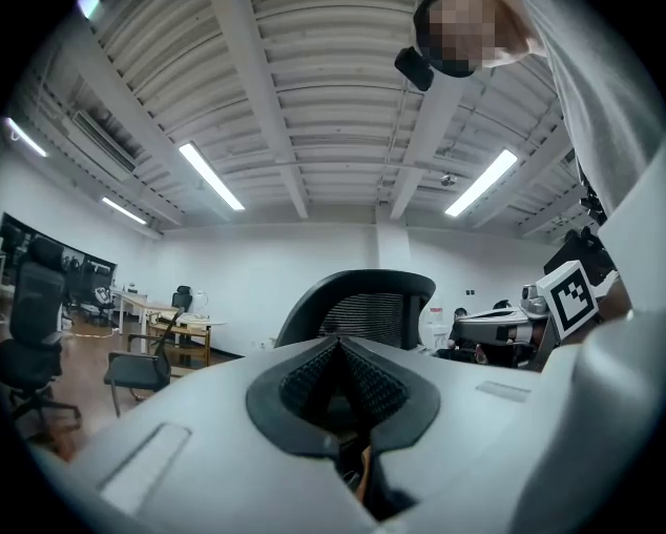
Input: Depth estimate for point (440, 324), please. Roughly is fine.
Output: 196 cm.
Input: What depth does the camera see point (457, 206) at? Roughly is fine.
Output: 167 cm.
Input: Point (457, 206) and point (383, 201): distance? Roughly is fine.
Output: 123 cm.
